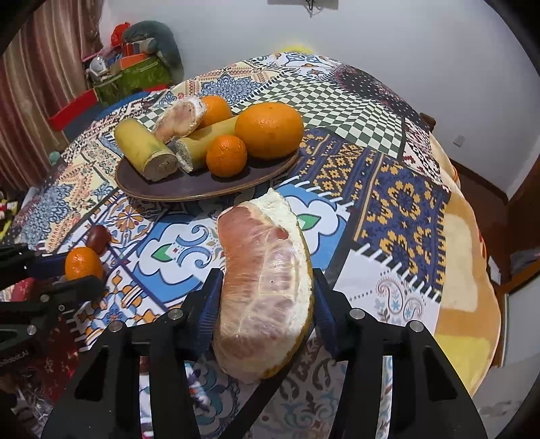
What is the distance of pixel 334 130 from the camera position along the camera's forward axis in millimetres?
238

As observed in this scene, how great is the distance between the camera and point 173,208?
16.6 centimetres

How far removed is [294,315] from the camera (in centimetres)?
8.8

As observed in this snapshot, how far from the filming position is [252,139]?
16.6 centimetres

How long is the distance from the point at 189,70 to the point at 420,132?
5.343ft

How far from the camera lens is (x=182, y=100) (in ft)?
0.561

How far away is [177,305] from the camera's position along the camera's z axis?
113mm

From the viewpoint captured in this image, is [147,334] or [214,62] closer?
[147,334]

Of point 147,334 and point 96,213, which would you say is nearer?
point 147,334

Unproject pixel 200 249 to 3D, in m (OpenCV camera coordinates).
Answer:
(-0.043, 0.017, 0.138)

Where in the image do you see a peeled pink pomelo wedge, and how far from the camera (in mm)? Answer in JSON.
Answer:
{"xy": [267, 290], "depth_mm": 98}

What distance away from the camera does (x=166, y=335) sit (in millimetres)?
63

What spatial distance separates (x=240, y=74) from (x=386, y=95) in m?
0.332

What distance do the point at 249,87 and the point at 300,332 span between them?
408mm

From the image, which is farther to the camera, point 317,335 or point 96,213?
point 96,213

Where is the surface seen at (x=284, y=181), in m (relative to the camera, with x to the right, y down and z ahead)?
(0.017, -0.034, 0.169)

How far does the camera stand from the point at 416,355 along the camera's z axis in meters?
0.046

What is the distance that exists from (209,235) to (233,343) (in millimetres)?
80
